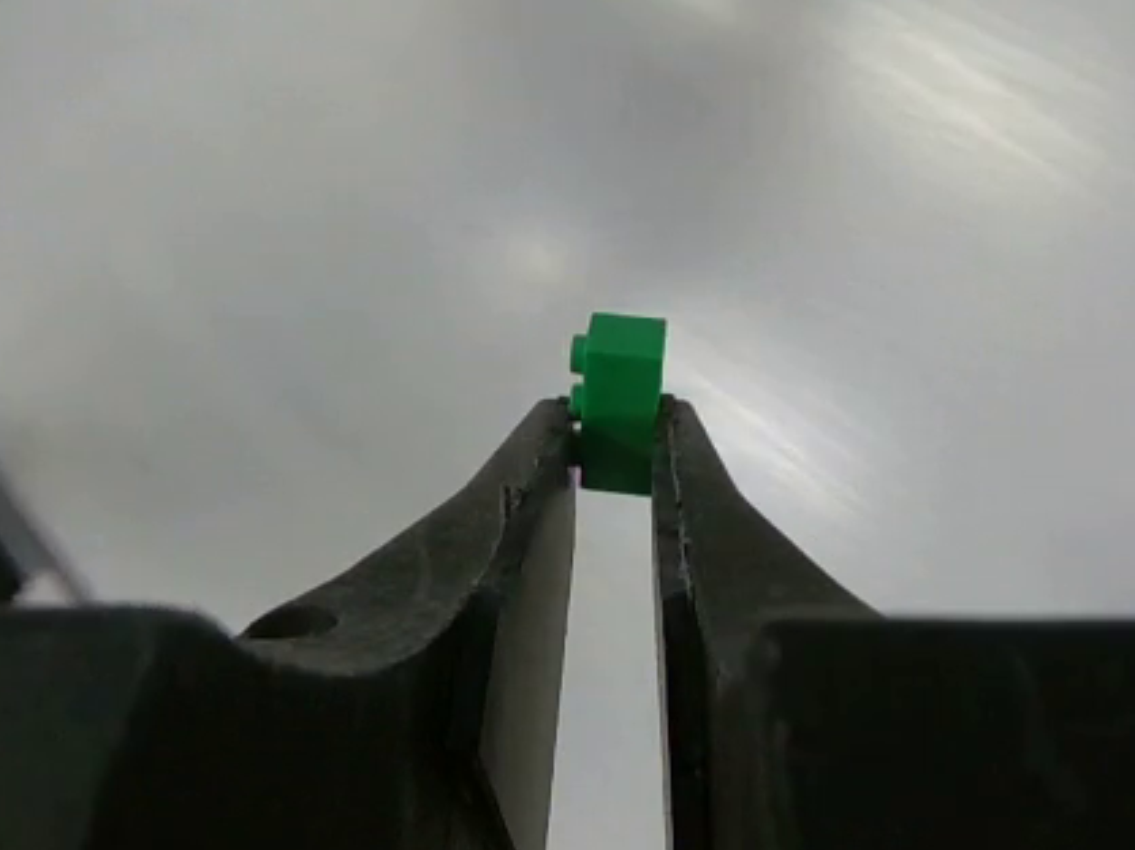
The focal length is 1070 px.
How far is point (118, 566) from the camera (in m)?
0.520
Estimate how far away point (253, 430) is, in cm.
47.4
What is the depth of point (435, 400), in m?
0.423
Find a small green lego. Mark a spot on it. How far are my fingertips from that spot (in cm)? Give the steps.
Where the fingertips would meet: at (613, 424), depth ≈ 14.9 cm
Small green lego: at (625, 362), depth ≈ 13.7 cm
Forward = object depth - fingertip depth = 13.7 - 14.9 = -1.2 cm
Right of the fingertips ≈ 0.2 cm
Down from the fingertips ≈ -0.9 cm
Straight-line distance = √(forward² + right² + down²) = √((-1.2)² + 0.2² + (-0.9)²) = 1.5 cm
